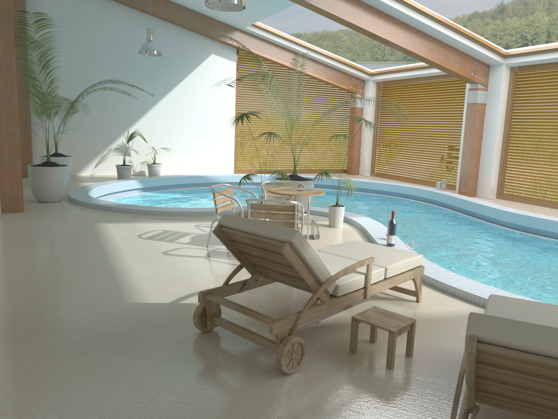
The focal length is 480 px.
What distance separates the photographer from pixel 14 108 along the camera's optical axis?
7.31 meters

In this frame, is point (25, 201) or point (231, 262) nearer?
point (231, 262)

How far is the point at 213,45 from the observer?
13.7 metres

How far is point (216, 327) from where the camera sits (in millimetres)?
3555

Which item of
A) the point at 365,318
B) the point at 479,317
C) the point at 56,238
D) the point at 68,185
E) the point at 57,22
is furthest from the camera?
the point at 57,22

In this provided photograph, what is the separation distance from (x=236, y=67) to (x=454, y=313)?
38.4 feet

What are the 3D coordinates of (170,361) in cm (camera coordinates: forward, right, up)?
(302, -68, -95)

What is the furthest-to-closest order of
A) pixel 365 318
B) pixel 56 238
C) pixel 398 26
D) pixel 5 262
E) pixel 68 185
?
1. pixel 68 185
2. pixel 398 26
3. pixel 56 238
4. pixel 5 262
5. pixel 365 318

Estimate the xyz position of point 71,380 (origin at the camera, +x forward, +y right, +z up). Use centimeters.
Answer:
(276, -119, -98)

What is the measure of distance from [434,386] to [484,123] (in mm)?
9872

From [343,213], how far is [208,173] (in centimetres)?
766

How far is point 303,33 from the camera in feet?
68.4

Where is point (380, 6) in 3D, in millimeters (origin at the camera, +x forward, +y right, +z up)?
(9522, 2002, 3989)

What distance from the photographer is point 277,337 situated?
114 inches

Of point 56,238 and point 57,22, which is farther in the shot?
point 57,22

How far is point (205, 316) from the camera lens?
3.45m

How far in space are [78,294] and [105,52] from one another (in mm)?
10089

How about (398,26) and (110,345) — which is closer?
(110,345)

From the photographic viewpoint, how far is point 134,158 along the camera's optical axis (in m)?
13.3

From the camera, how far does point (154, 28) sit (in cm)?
1295

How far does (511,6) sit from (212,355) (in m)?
18.7

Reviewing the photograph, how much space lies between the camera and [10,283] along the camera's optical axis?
4.33m

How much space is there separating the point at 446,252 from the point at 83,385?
5678mm
